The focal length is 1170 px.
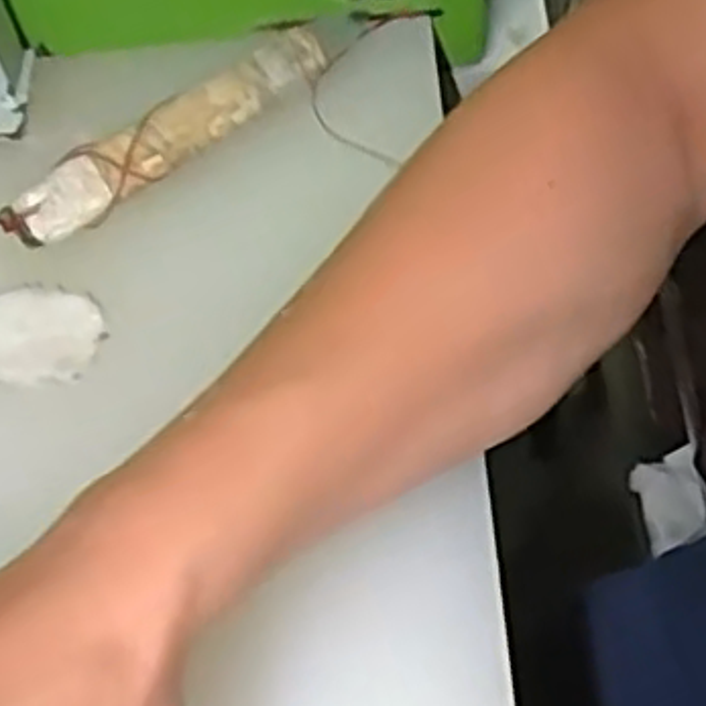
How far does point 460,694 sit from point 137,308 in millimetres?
183

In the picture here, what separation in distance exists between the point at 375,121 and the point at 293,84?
1.41 inches

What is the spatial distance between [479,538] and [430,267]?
0.288ft

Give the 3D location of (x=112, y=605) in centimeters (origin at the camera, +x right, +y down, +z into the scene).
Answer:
(-5.9, 6.2, 28.8)

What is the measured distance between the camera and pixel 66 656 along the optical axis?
281 mm

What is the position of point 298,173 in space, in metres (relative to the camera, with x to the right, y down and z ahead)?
(-0.021, -0.070, 0.459)

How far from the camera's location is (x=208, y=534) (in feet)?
0.991

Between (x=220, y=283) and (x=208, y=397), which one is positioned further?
(x=220, y=283)

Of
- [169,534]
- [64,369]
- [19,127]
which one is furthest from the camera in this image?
[19,127]

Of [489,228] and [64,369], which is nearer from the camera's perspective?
[489,228]

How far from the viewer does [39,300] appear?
43.8 centimetres

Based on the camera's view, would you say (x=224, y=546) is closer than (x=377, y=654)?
Yes

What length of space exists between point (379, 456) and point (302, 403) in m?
0.031

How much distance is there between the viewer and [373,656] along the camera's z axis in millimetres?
357

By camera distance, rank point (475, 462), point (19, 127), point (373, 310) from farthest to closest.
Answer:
point (19, 127) > point (475, 462) > point (373, 310)

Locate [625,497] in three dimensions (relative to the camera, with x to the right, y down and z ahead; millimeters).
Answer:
(209, 111, 895)

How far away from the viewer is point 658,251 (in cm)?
37.9

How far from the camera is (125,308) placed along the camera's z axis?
0.433 m

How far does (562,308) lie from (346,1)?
0.192 metres

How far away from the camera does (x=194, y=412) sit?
0.339 metres

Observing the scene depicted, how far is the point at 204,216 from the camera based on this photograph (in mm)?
451

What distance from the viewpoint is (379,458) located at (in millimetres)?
339
